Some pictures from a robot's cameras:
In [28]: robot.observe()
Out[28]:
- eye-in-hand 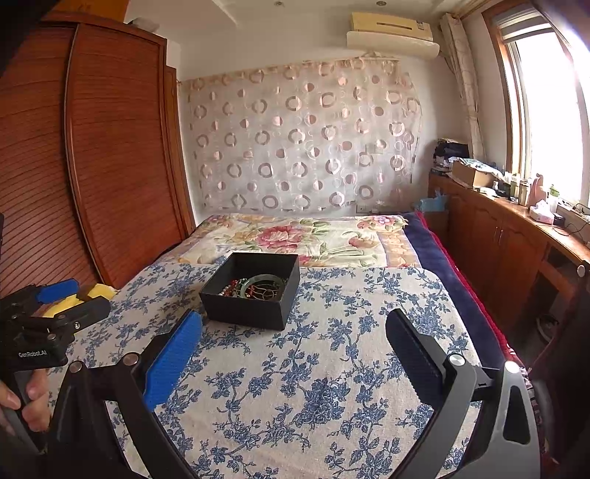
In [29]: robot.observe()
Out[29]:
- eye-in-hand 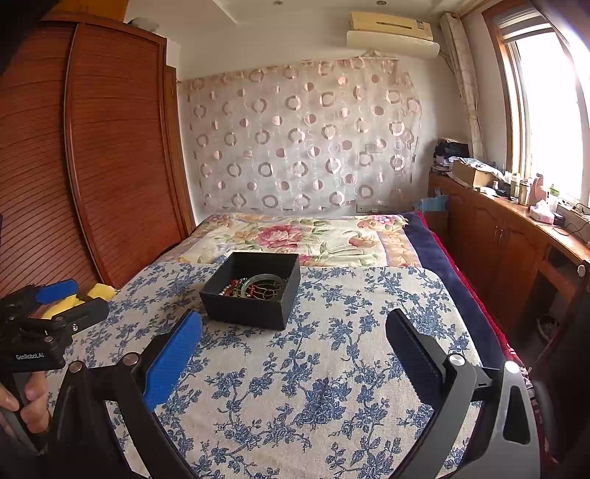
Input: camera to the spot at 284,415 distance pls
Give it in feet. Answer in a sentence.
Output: The spot at 284,415 appears at a camera distance of 0.6 ft.
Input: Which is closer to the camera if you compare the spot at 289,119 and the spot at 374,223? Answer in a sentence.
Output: Of the spot at 289,119 and the spot at 374,223, nearest the camera position is the spot at 374,223.
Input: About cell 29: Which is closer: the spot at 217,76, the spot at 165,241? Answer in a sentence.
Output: Measured from the camera, the closer of the spot at 217,76 and the spot at 165,241 is the spot at 165,241.
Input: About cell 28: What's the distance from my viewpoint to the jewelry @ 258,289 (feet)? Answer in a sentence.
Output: The camera is separated from the jewelry @ 258,289 by 1.2 ft.
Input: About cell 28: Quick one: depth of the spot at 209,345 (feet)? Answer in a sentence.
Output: The distance between the camera and the spot at 209,345 comes out to 1.0 ft.
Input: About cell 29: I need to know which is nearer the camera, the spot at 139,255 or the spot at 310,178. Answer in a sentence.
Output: Comparing the spot at 139,255 and the spot at 310,178, the smaller distance from the camera belongs to the spot at 139,255.
